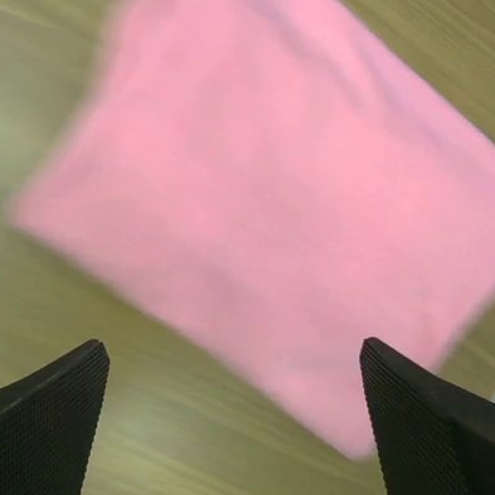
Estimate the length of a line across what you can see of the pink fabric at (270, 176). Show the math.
True span: about 26.9 cm
Edges: (102, 59), (474, 318)
Span in the image = sqrt((474 - 102)^2 + (318 - 59)^2) = 453 px
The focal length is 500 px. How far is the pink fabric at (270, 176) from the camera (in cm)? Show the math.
Depth = focal length * true span / span in the image = 500 * 26.9 / 453 = 29.7 cm
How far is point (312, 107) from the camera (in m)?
0.283
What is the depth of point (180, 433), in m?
0.289
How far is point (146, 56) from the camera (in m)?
0.258
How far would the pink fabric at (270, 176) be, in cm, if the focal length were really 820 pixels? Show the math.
Depth = focal length * true span / span in the image = 820 * 26.9 / 453 = 48.7 cm
